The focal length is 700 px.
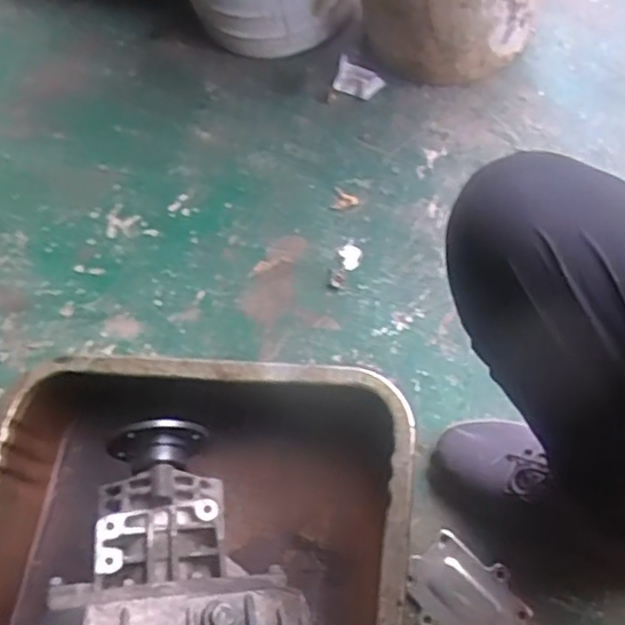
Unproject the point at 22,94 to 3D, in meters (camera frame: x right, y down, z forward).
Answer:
(-0.427, -0.325, 1.092)

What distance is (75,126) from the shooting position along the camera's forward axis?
3.425 feet

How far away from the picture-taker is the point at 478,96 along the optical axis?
3.164 ft

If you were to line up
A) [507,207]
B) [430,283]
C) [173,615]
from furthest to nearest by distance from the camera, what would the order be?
1. [430,283]
2. [173,615]
3. [507,207]

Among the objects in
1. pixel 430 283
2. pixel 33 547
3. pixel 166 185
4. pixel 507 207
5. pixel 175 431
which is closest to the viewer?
pixel 507 207

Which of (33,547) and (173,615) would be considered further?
(33,547)

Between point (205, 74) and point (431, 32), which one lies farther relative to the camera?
point (205, 74)

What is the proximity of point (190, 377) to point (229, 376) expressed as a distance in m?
0.042

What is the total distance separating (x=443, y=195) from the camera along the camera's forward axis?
2.992 ft

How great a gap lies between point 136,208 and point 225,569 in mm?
528

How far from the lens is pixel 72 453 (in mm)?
818

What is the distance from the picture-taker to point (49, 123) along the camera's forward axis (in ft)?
3.457

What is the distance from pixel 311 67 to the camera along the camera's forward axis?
1.043m

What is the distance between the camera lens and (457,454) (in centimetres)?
72.0

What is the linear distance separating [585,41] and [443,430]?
0.648 m

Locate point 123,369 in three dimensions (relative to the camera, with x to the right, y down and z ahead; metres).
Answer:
(-0.194, 0.060, 0.756)

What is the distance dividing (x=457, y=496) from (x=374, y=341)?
212mm

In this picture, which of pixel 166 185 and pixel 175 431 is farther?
pixel 166 185

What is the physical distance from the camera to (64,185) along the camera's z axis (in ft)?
3.300

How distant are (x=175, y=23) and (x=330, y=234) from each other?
0.475 m

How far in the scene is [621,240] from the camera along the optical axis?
0.368 m

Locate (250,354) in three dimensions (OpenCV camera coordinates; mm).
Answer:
(-71, 51, 856)

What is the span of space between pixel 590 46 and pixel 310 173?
0.463 m
